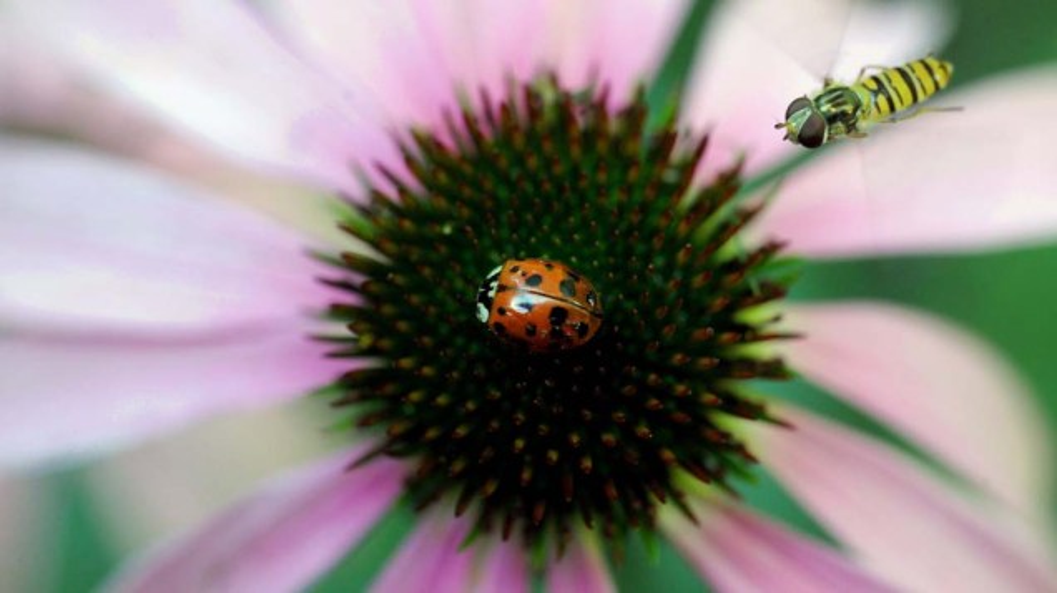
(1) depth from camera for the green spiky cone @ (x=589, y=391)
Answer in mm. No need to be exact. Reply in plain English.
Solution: I'd say 130 millimetres.
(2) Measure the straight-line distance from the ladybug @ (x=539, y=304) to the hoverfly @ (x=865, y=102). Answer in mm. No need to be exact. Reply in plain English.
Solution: 22 millimetres
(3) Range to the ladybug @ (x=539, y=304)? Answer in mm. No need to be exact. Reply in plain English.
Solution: I'd estimate 123 millimetres.
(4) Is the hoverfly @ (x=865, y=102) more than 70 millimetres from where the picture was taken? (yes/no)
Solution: Yes.
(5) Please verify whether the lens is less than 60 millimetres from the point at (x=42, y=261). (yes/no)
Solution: No.
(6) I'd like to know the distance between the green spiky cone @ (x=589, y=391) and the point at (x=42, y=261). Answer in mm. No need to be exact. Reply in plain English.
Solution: Estimated: 35 millimetres.
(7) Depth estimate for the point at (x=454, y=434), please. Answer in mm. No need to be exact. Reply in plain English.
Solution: About 131 millimetres.
